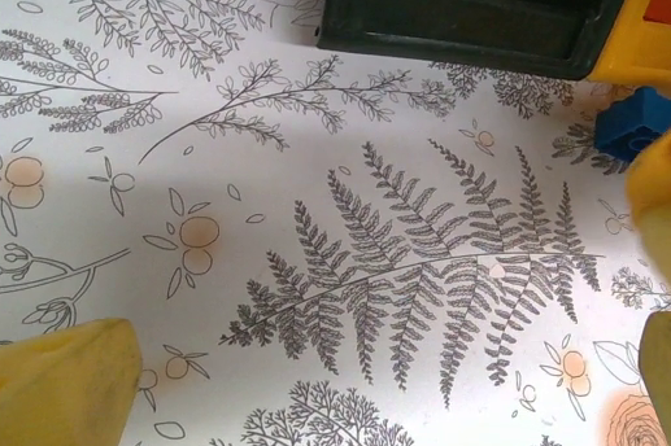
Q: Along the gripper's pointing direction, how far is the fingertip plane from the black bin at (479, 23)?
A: roughly 5.0 in
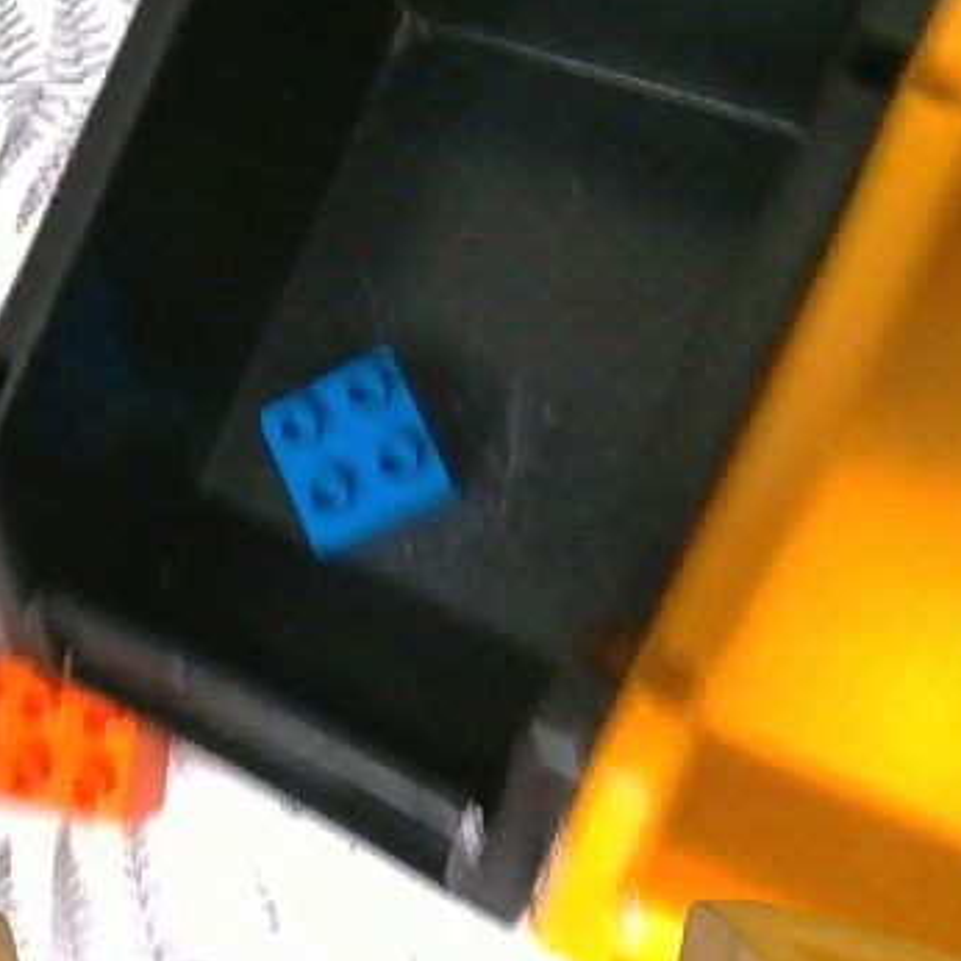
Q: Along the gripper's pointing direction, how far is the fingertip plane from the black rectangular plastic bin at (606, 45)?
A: roughly 7.1 in
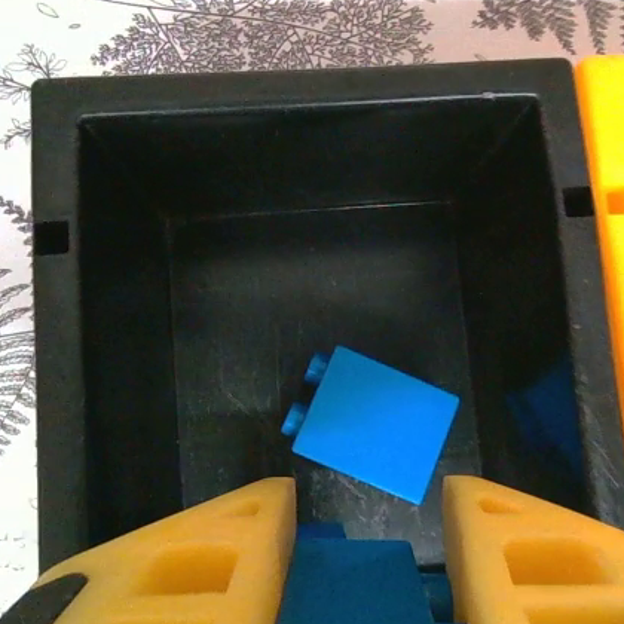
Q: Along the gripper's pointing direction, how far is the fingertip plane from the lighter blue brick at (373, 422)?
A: roughly 2.3 in
